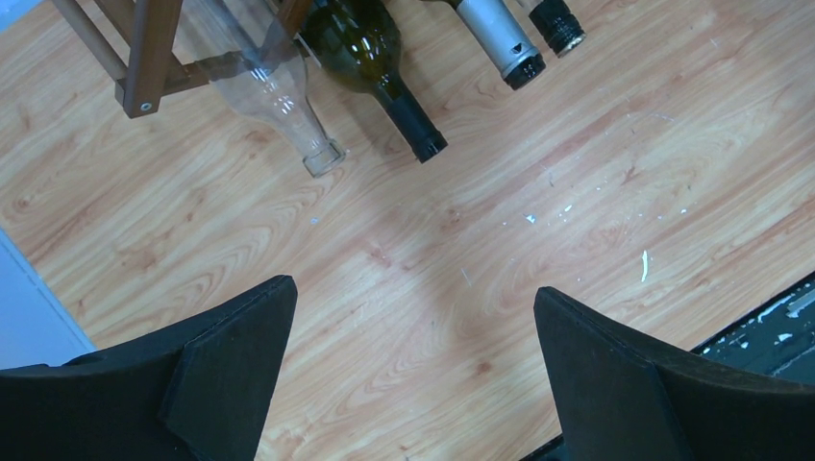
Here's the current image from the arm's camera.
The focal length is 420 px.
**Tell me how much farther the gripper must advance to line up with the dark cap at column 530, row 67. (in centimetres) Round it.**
~18 centimetres

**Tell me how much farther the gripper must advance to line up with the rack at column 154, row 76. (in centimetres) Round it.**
~16 centimetres

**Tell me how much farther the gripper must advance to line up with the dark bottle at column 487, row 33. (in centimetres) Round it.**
~20 centimetres

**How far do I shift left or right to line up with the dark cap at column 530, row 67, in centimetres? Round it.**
right 7 centimetres

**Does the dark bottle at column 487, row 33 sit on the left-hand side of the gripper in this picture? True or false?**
false

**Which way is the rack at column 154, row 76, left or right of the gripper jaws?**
left

